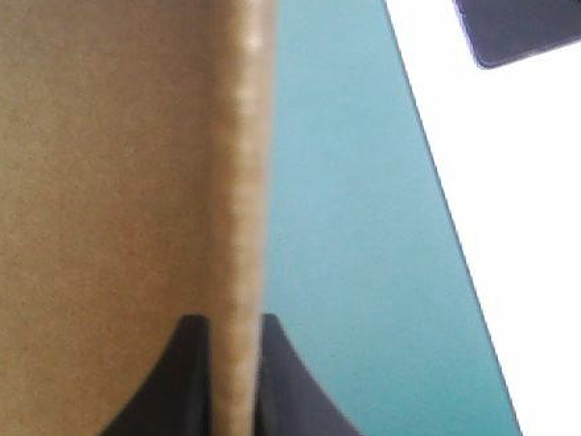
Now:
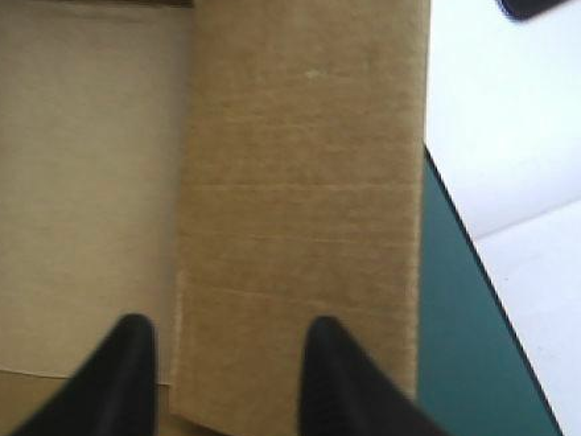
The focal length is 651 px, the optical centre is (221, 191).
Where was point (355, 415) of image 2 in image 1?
on the gripper
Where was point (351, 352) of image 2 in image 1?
on the gripper
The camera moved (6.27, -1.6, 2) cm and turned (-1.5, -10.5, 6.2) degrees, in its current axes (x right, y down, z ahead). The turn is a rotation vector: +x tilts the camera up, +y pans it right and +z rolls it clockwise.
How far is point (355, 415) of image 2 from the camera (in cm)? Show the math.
In image 1: it moves with the camera, so can't triangulate
Depth by eye ≈ 8.5 cm
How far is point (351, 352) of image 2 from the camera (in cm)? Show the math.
In image 1: it moves with the camera, so can't triangulate
Depth by eye ≈ 10.3 cm
